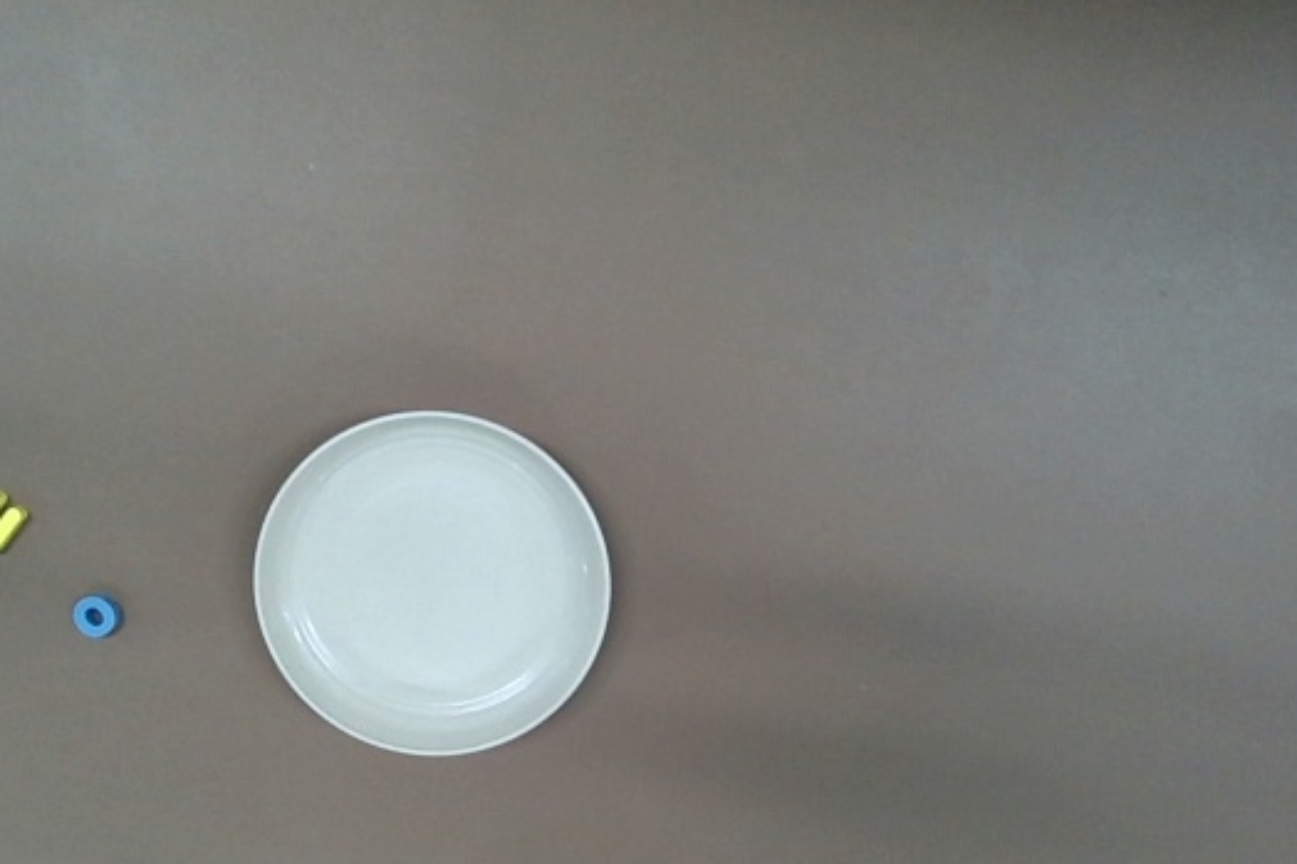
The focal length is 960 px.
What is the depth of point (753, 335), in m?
0.519
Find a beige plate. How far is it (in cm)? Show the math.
Position in the image: (431, 585)
Endpoints: (253, 584), (612, 584)
Apparent size = 612 - 253 = 359 px
True size ≈ 20.1 cm
Distance from the camera = focal length × true size / apparent size = 960 × 20.1 / 359 = 53.7 cm
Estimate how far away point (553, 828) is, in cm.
59.2
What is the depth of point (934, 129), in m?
0.492
